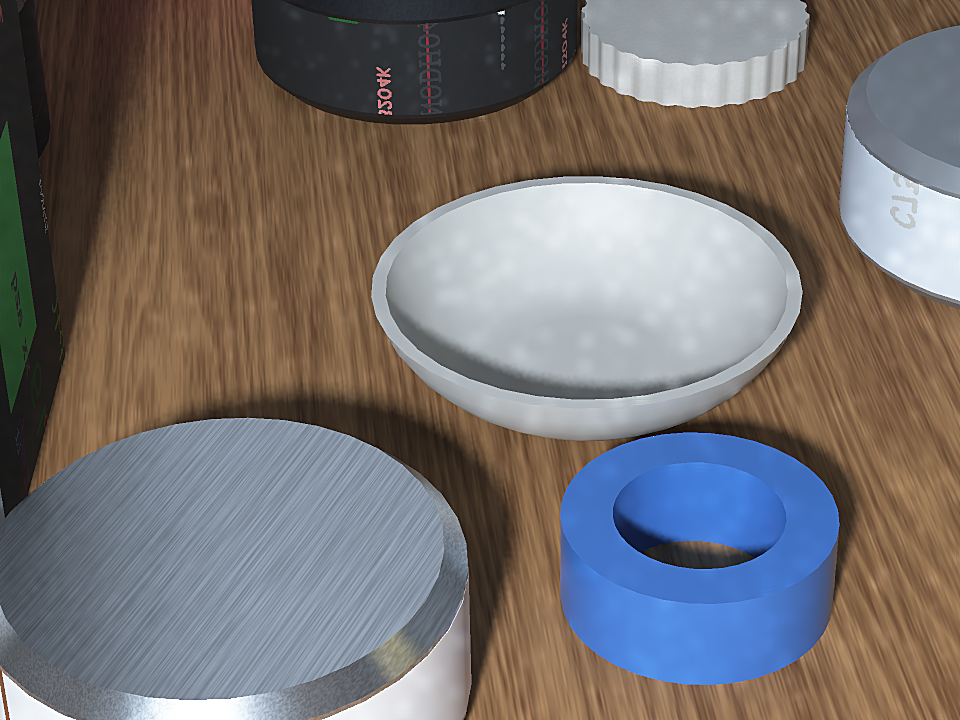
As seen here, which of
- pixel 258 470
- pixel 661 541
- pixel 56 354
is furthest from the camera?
pixel 56 354

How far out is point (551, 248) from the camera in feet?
1.778

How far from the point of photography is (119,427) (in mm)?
508

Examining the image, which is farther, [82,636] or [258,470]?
[258,470]

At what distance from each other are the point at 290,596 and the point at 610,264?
6.26 inches

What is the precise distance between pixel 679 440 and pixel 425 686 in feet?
0.291

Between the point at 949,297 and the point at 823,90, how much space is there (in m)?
0.107

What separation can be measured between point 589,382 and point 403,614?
12.0 cm

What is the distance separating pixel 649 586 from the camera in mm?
432

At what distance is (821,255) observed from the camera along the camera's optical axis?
559 mm

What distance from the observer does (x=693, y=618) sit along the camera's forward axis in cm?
43.0

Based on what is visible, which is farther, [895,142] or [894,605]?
[895,142]

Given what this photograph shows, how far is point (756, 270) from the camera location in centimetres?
52.1

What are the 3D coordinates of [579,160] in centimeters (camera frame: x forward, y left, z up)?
(59.7, -2.4, 4.9)

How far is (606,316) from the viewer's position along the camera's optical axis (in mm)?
532

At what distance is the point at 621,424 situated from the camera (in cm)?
47.6

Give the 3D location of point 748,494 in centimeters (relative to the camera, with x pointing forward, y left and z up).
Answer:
(46.2, -5.1, -2.6)

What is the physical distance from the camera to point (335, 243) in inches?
22.32

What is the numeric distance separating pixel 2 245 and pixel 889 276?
0.660 feet

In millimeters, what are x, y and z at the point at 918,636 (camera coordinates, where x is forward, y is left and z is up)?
(449, -81, -51)

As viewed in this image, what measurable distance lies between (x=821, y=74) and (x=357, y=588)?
0.897ft

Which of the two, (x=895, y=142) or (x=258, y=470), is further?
(x=895, y=142)

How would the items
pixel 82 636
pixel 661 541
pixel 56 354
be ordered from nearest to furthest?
pixel 82 636 → pixel 661 541 → pixel 56 354
